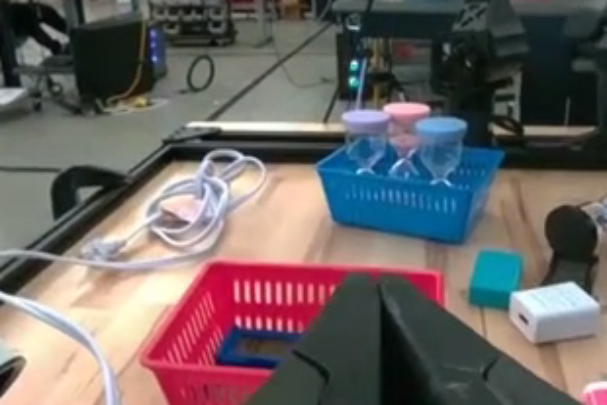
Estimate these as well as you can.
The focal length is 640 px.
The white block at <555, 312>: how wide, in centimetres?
approx. 3.5 cm

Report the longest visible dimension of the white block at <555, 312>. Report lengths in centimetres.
approx. 5.6 cm

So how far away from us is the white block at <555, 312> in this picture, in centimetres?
approx. 40.9 cm

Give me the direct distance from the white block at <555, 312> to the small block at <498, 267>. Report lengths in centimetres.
approx. 7.8 cm

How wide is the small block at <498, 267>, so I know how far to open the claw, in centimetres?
approx. 3.5 cm

